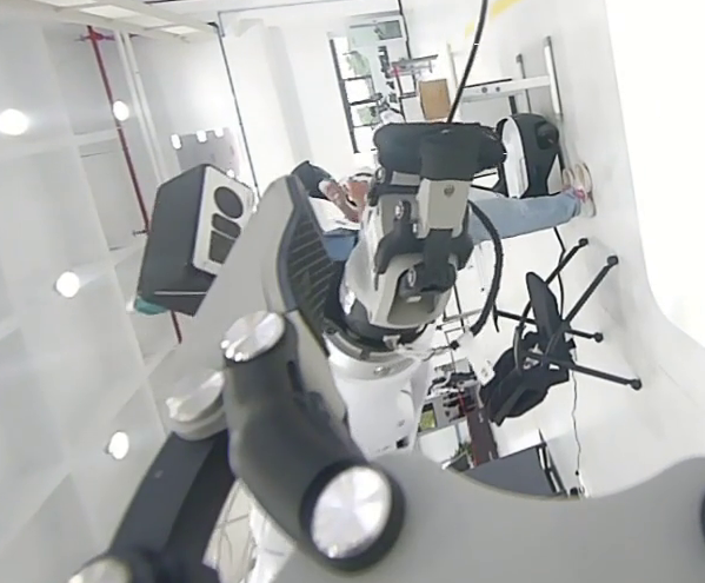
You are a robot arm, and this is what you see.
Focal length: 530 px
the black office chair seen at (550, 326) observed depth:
8.8ft
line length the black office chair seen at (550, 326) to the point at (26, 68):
18.4ft
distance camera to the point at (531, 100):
10.1ft
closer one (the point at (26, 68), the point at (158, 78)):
the point at (26, 68)
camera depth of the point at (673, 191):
1.5ft
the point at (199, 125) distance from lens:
24.3ft
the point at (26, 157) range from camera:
19.4ft
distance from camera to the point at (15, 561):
18.1ft
